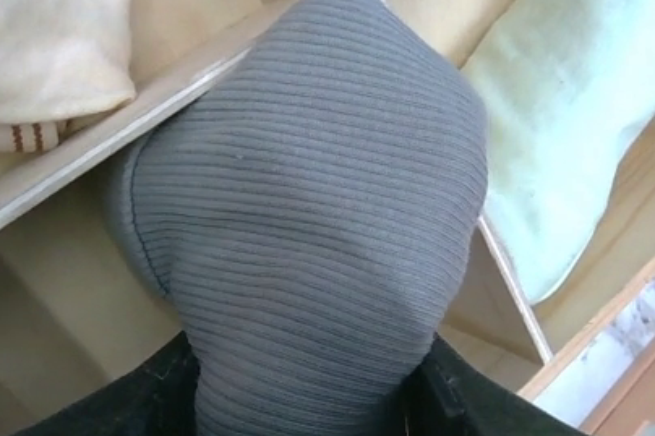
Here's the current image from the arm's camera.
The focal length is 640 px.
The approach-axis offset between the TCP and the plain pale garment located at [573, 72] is 61 mm.
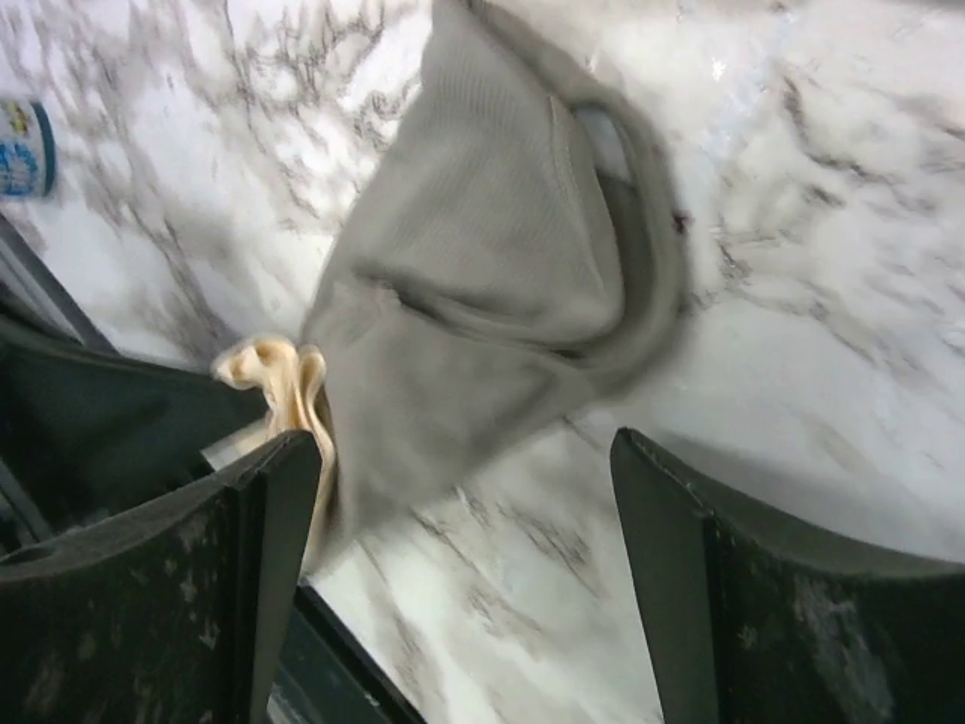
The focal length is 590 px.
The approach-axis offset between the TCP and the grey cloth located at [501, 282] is 40 mm.
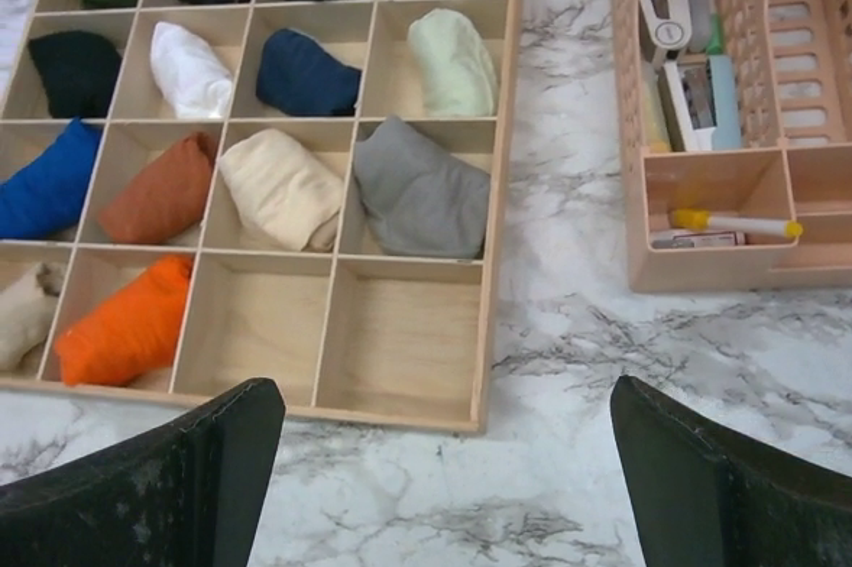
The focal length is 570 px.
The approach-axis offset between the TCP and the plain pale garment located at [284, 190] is 272 mm.
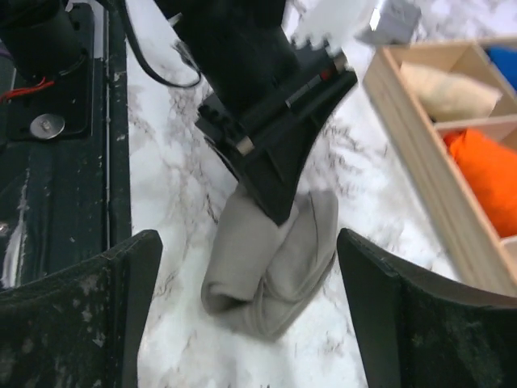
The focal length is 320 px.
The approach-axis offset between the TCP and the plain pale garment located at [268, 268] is 39 mm.
